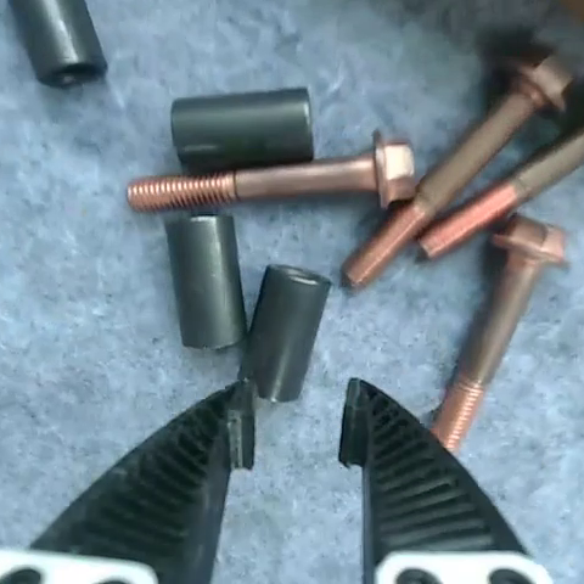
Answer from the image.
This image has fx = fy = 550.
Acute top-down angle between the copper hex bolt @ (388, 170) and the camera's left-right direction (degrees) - 1 deg
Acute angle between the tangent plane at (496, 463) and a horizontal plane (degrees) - 0 deg
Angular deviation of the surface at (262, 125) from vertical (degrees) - 81 deg
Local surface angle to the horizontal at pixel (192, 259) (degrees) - 16 deg
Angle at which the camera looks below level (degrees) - 81 deg
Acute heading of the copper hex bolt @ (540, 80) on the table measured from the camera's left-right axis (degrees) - 45 deg
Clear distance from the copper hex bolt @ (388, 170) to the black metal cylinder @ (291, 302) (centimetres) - 1.6 cm
